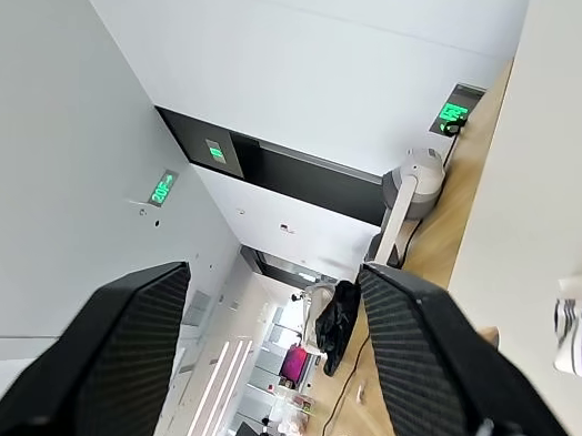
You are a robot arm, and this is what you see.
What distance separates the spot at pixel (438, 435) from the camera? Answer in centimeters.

5.8 cm

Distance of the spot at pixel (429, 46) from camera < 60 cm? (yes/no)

no

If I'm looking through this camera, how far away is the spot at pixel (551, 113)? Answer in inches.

14.0 in

